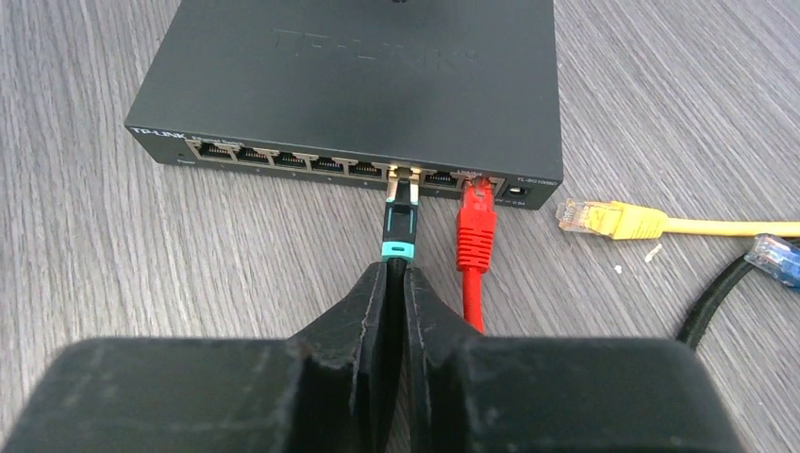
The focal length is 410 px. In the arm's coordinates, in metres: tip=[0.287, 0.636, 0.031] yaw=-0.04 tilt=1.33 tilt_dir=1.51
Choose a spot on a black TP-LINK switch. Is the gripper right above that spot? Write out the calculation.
Black TP-LINK switch: at (315, 90)
Spot straight below the gripper: (393, 273)
Gap right in the picture ≈ -0.032 m
Gap up in the picture ≈ 0.065 m
Picture right, in the arm's axes = (cos(yaw), sin(yaw)) = (cos(-0.04), sin(-0.04)) = (0.999, -0.040)
Picture up, in the arm's axes = (-sin(yaw), cos(yaw)) = (0.040, 0.999)
Move = gap right * picture right + gap up * picture up = -0.032 * (0.999, -0.040) + 0.065 * (0.040, 0.999) = (-0.029, 0.066) m
Goal = tip + move = (0.287, 0.636) + (-0.029, 0.066) = (0.258, 0.702) m
Distance to move = sqrt((-0.029)^2 + 0.066^2) = 0.072 m
Lined up (within 0.02 m)? 0.072 >= 0.02, so no
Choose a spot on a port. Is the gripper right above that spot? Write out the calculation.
Port: at (324, 164)
Spot straight below the gripper: (393, 273)
Gap right in the picture ≈ -0.028 m
Gap up in the picture ≈ 0.041 m
Picture right, in the arm's axes = (cos(yaw), sin(yaw)) = (cos(-0.04), sin(-0.04)) = (0.999, -0.040)
Picture up, in the arm's axes = (-sin(yaw), cos(yaw)) = (0.040, 0.999)
Move = gap right * picture right + gap up * picture up = -0.028 * (0.999, -0.040) + 0.041 * (0.040, 0.999) = (-0.026, 0.042) m
Goal = tip + move = (0.287, 0.636) + (-0.026, 0.042) = (0.261, 0.678) m
Distance to move = sqrt((-0.026)^2 + 0.042^2) = 0.049 m
Lined up (within 0.02 m)? 0.049 >= 0.02, so no
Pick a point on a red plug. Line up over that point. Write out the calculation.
Red plug: at (475, 221)
Spot straight below the gripper: (393, 273)
Gap right in the picture ≈ 0.029 m
Gap up in the picture ≈ 0.017 m
Picture right, in the arm's axes = (cos(yaw), sin(yaw)) = (cos(-0.04), sin(-0.04)) = (0.999, -0.040)
Picture up, in the arm's axes = (-sin(yaw), cos(yaw)) = (0.040, 0.999)
Move = gap right * picture right + gap up * picture up = 0.029 * (0.999, -0.040) + 0.017 * (0.040, 0.999) = (0.030, 0.016) m
Goal = tip + move = (0.287, 0.636) + (0.030, 0.016) = (0.317, 0.652) m
Distance to move = sqrt(0.030^2 + 0.016^2) = 0.034 m
Lined up before moving (within 0.02 m)? 0.034 >= 0.02, so no
